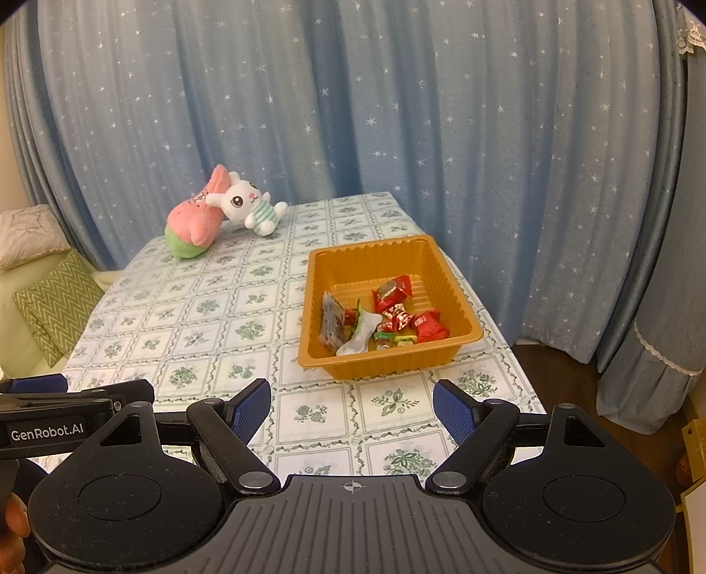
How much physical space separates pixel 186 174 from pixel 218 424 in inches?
47.53

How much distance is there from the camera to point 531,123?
74.7 cm

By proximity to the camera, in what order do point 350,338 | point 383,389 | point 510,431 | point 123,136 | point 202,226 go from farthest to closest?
point 123,136
point 202,226
point 350,338
point 383,389
point 510,431

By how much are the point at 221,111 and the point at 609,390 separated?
173.5 centimetres

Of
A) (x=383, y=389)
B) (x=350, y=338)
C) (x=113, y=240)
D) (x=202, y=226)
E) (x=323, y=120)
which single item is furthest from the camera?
(x=113, y=240)

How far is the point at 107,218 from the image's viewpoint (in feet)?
3.927

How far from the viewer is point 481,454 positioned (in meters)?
0.065

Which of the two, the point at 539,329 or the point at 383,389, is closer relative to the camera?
the point at 383,389

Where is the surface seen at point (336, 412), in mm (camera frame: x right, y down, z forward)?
(-18, 127, 380)

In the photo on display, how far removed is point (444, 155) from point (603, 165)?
0.572 metres

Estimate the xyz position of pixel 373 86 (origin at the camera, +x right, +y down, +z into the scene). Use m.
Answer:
(0.063, -0.621, 0.787)

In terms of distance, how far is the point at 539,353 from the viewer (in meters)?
1.325

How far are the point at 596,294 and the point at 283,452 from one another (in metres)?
1.265

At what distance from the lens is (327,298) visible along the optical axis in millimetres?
470

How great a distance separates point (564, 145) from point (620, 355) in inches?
31.90

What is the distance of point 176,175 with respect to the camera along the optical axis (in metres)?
1.018

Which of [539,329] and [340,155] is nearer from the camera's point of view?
[340,155]

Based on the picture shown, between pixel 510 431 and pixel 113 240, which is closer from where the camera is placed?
pixel 510 431

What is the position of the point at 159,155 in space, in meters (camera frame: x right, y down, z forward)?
(-0.698, -0.546, 0.964)

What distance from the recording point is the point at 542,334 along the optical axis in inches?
51.42

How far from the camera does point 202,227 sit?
69.6cm

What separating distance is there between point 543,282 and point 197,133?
1.432 meters

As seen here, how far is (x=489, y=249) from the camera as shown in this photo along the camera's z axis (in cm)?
103.5
